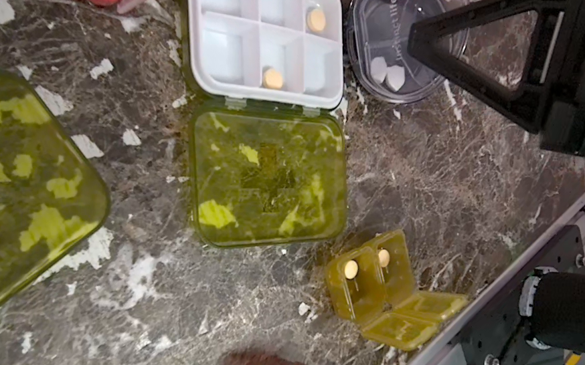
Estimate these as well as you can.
(1) Need depth of the spot at (395, 2) from the camera. Measure in cm. Digits only.
Solution: 30.9
(2) Depth to the spot at (557, 304), please. Measure in cm. Digits only.
Solution: 35.9
(3) Range to the spot at (84, 190), in cm? Digits only.
Solution: 20.6
(4) Camera-to-spot at (453, 362) range, in cm? Digits only.
Solution: 34.5
(5) Between the spot at (453, 362) and the spot at (77, 347), what's the distance, in cm? Digits only.
Solution: 27.9
